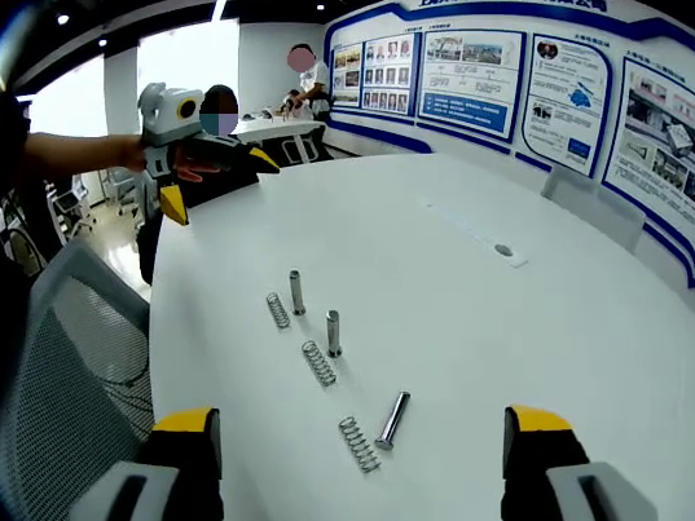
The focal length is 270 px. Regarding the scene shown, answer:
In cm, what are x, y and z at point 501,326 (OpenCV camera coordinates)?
(20.0, 8.3, 30.8)

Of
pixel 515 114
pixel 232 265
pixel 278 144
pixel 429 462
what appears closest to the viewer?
pixel 429 462

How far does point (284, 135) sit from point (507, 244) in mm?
2109

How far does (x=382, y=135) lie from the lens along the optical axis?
11.165 ft

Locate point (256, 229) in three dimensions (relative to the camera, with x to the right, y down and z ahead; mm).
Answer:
(-176, -62, 511)

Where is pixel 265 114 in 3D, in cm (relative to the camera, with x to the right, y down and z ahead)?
(-108.8, -194.4, 313.5)

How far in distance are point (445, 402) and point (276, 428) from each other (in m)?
0.16

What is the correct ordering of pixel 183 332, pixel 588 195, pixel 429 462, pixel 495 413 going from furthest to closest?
pixel 588 195
pixel 183 332
pixel 495 413
pixel 429 462

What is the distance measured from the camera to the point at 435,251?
454mm

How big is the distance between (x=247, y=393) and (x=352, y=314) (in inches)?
6.11

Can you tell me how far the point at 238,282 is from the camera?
37.7 cm

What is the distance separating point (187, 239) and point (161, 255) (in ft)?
0.21

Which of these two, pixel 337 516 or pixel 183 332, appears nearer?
pixel 337 516

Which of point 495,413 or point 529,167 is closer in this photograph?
point 495,413

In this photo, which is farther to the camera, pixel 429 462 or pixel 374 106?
pixel 374 106

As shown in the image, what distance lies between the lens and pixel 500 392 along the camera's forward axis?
0.23m

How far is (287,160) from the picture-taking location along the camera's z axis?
2.48m

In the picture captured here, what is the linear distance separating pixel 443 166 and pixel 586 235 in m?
0.60

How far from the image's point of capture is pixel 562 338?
0.28 meters

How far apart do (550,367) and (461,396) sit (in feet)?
0.45

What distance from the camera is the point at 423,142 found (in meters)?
2.81

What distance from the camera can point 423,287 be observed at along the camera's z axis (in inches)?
14.61

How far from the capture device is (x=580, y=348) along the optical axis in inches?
10.44
